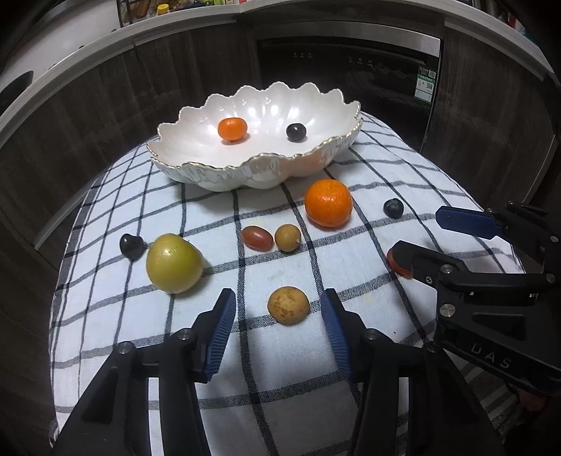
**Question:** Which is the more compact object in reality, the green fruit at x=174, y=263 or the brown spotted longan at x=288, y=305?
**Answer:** brown spotted longan

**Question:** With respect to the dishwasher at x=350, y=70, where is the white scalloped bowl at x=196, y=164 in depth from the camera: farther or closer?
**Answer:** closer

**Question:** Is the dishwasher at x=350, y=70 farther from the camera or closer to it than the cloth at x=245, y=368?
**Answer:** farther

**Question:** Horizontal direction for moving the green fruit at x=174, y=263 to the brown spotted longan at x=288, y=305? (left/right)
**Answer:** right

